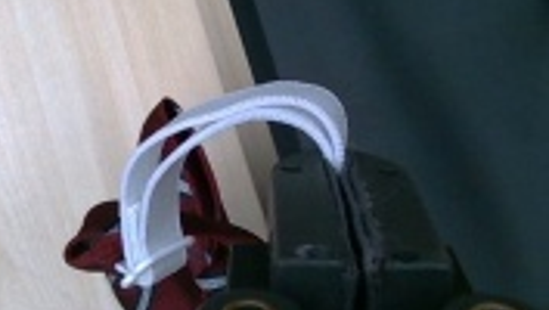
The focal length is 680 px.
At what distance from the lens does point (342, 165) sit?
111 millimetres

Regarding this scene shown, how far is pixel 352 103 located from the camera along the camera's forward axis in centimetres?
29.0

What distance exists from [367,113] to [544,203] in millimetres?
85

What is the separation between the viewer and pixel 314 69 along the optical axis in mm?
291

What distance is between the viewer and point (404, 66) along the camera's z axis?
0.29m

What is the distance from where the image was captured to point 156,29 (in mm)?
292

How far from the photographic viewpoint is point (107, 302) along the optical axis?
0.925ft

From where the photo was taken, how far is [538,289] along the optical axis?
0.29 metres

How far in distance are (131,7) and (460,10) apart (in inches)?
5.64

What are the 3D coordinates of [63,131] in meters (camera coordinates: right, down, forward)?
(-0.090, -0.010, 0.287)

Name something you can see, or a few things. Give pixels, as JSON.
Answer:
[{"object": "strap", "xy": [153, 206]}, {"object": "tie", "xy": [144, 249]}]

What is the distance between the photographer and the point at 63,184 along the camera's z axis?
285 mm

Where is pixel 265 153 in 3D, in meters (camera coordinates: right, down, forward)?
(-0.004, -0.001, 0.289)
